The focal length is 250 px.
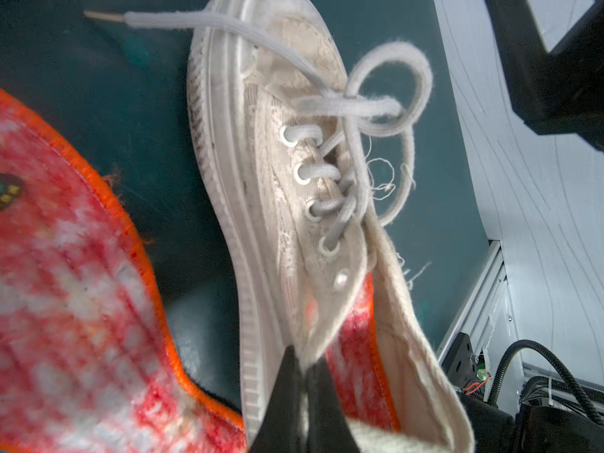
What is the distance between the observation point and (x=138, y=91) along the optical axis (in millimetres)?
124

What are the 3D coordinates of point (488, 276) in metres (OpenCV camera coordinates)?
(0.303, 0.076, 0.410)

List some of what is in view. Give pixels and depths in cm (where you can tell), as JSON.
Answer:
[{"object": "shoe", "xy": [288, 187], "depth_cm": 11.3}, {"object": "insole", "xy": [355, 353]}]

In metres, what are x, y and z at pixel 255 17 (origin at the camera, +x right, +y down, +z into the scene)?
(-0.020, -0.085, 0.109)

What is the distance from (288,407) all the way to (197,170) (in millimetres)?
118

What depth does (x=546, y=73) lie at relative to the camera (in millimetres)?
95

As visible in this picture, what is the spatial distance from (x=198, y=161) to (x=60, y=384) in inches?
3.90

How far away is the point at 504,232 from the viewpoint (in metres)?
0.433

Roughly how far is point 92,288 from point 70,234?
2.2cm

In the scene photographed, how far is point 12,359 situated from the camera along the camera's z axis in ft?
0.299

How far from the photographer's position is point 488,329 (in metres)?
0.405

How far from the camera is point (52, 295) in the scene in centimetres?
9.8

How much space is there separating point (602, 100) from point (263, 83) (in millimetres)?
128

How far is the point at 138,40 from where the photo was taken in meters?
0.124

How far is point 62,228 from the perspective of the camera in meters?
0.102

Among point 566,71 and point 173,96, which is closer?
point 566,71

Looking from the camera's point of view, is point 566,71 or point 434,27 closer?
point 566,71

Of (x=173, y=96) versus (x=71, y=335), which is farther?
(x=173, y=96)
